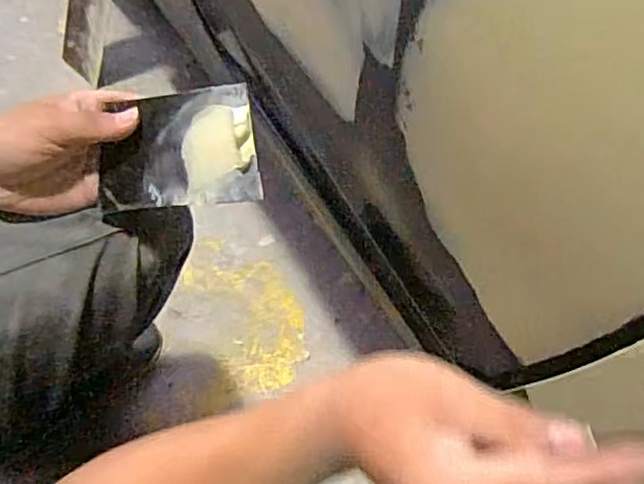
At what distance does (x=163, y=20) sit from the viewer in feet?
2.855

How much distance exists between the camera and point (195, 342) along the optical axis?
0.910 metres

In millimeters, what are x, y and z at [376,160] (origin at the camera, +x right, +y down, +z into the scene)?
(48, -72, 552)

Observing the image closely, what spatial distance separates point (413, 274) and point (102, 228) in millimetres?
282

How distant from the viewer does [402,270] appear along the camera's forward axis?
23.62 inches

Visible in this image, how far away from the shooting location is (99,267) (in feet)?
1.514

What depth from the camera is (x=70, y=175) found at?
439 mm

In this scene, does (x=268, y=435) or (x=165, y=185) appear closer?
(x=268, y=435)

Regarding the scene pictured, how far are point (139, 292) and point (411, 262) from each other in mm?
244

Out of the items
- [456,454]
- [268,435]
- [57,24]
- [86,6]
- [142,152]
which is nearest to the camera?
[456,454]

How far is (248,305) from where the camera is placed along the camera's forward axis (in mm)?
932

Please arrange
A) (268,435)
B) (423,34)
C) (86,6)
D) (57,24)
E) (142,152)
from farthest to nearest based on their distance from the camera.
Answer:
(57,24), (86,6), (142,152), (423,34), (268,435)

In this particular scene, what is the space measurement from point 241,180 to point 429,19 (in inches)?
6.07

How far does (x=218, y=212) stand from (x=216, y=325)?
0.177 m

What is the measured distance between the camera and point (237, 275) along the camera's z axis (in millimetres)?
940

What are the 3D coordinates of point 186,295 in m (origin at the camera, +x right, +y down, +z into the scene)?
(-0.201, 0.080, 0.916)

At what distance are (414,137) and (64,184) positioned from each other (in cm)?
25.2

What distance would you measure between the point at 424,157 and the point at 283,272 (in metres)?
0.533

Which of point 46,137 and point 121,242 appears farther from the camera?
point 121,242

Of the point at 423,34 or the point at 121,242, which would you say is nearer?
the point at 423,34

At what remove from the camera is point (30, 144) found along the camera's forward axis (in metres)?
0.407

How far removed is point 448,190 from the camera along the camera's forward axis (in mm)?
457

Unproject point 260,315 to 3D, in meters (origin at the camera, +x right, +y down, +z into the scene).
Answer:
(-0.093, 0.112, 0.933)
